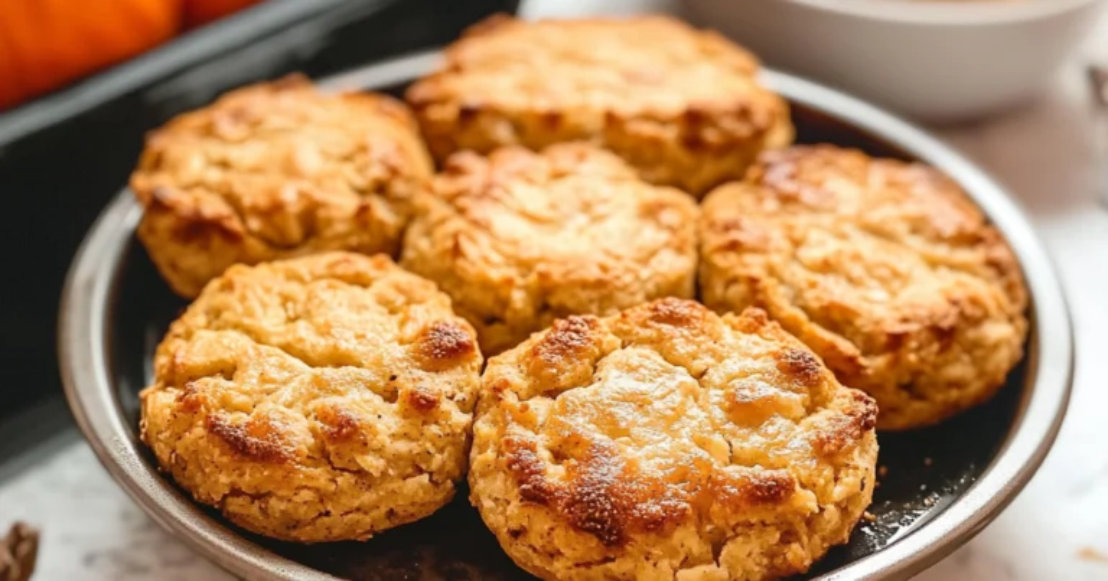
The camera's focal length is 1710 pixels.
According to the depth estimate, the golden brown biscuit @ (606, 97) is 37 centimeters from the camera.
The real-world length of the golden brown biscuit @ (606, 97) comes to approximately 8 centimeters.
